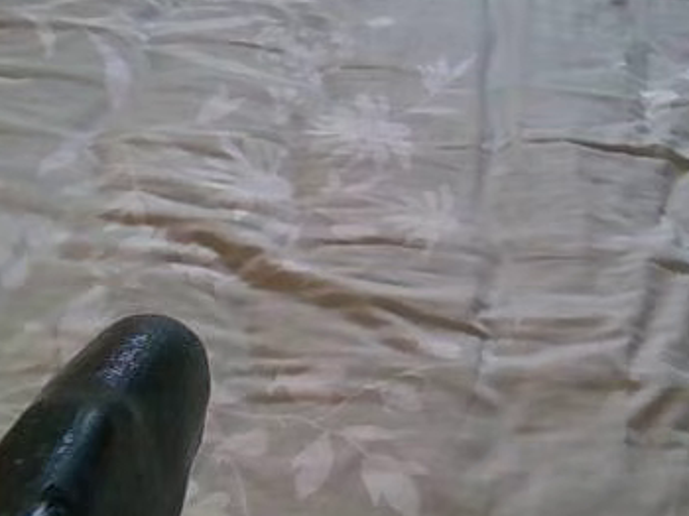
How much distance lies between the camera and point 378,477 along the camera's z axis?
402 mm

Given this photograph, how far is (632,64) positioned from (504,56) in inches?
4.55

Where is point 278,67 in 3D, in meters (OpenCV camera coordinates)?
(-0.053, -0.156, 0.676)

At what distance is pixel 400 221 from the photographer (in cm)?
54.8

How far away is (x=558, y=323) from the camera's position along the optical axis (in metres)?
0.48

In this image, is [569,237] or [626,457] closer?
[626,457]

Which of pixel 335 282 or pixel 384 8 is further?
pixel 384 8

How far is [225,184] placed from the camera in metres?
0.57

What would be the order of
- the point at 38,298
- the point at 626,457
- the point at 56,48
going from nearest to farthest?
the point at 626,457 → the point at 38,298 → the point at 56,48

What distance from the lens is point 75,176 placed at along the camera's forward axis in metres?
0.56

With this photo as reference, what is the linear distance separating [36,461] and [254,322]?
41.0cm

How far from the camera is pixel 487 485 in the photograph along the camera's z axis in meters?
0.40

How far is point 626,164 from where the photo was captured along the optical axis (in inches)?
23.78

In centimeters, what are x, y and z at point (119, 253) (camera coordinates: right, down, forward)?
(-14.0, -0.2, 51.2)

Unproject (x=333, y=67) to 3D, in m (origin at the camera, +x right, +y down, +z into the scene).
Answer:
(-0.008, -0.157, 0.680)

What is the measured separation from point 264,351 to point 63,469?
396mm

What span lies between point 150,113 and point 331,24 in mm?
200

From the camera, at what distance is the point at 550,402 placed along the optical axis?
43.9 centimetres

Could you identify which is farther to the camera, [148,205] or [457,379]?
[148,205]

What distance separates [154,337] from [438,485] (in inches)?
13.02

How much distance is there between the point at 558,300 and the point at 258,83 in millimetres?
307

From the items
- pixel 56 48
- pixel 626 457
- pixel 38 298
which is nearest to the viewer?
pixel 626 457

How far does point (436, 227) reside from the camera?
544 millimetres
